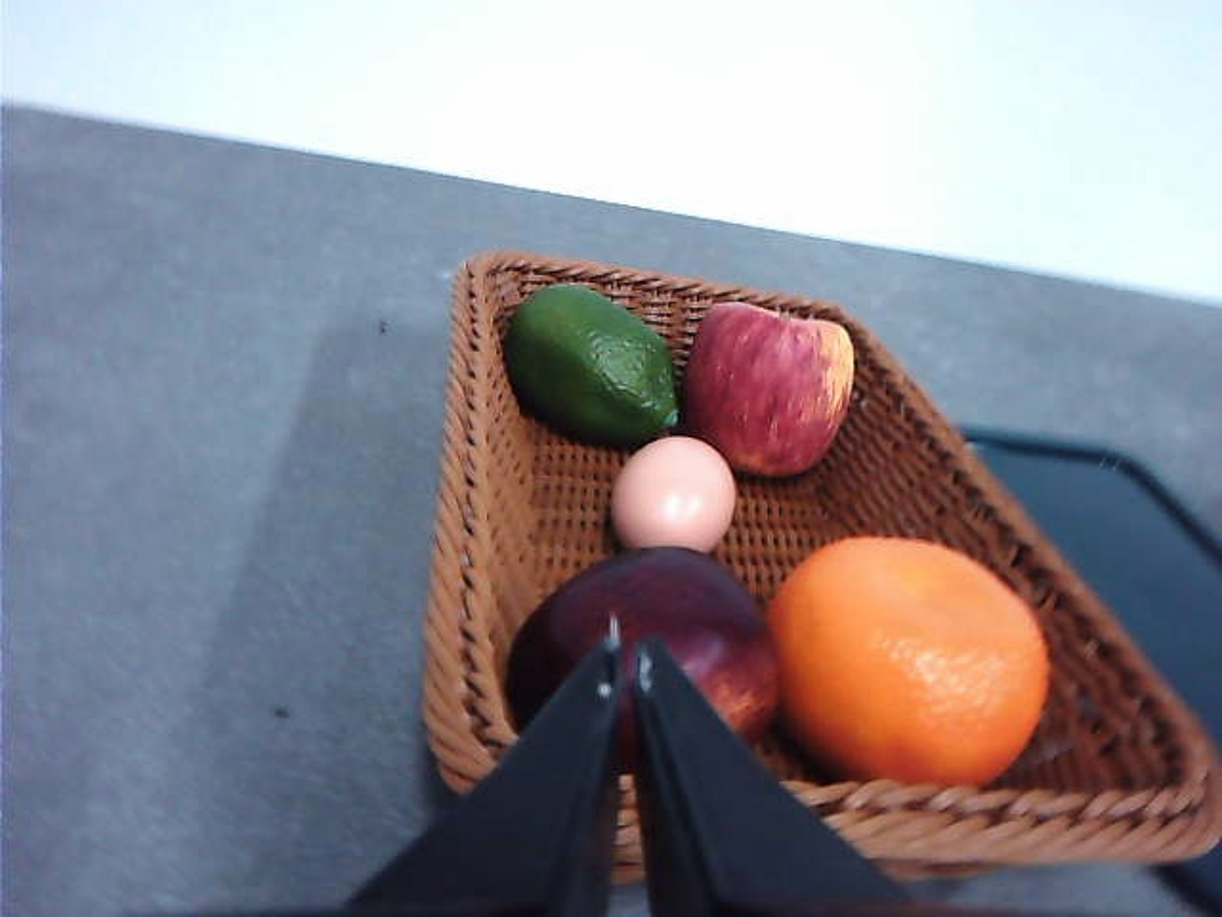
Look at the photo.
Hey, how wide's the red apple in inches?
The width of the red apple is 2.7 inches.
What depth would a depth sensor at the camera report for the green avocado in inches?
Along the camera's viewing axis, the green avocado is 13.7 inches out.
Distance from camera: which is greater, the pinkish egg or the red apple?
Of the pinkish egg and the red apple, the one with the larger depth is the red apple.
